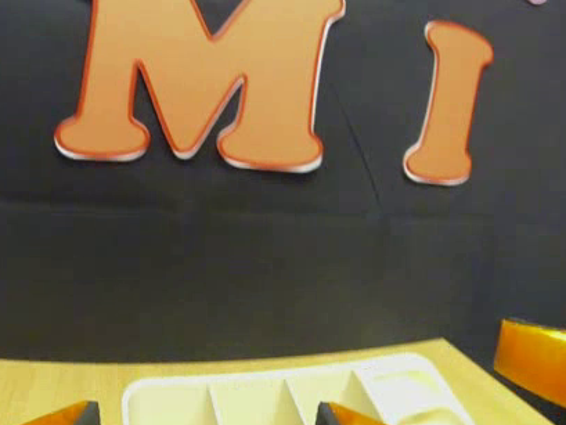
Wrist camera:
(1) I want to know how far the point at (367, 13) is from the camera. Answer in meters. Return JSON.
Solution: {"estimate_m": 0.591}
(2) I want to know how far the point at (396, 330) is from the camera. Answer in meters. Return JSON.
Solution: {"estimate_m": 0.804}
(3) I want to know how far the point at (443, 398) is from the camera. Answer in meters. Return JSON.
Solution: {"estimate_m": 0.424}
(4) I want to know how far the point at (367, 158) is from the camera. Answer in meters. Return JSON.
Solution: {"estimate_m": 0.667}
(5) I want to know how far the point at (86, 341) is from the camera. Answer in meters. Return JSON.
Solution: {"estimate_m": 0.630}
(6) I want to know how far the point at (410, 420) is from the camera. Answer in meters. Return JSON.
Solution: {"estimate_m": 0.400}
